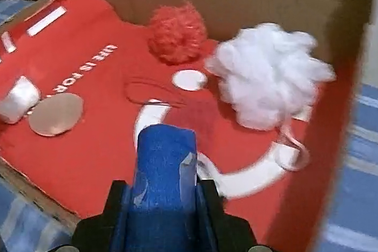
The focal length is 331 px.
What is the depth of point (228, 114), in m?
0.287
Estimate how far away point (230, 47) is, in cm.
27.2
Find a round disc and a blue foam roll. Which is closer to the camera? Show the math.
Round disc: at (56, 114), depth ≈ 30.1 cm
Blue foam roll: at (161, 193), depth ≈ 11.5 cm
Comparison: 11.5 < 30.1
Closer: blue foam roll
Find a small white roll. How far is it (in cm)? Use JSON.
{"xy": [19, 100], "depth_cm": 31.4}
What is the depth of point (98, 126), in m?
0.294
